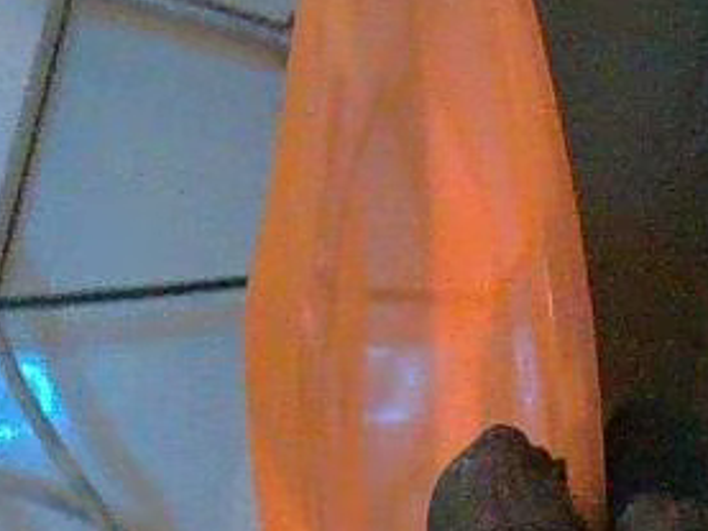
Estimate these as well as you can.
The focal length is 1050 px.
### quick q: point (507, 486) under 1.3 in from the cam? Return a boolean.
False

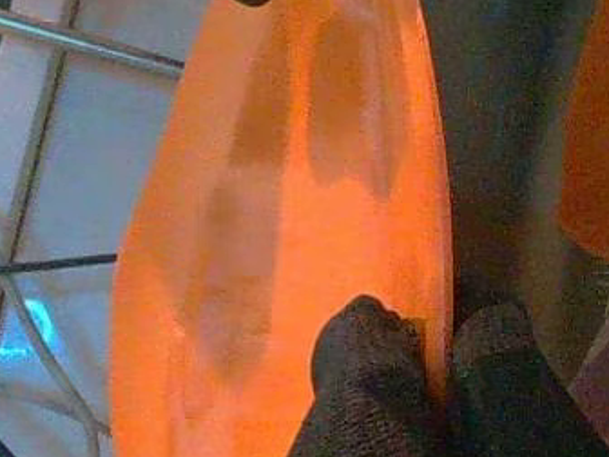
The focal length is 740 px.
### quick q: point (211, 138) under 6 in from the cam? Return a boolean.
False

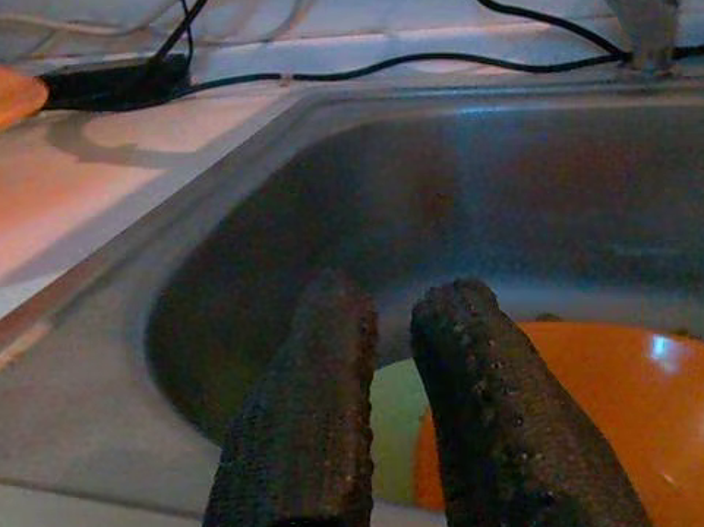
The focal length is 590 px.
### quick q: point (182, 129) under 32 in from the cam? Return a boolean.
True

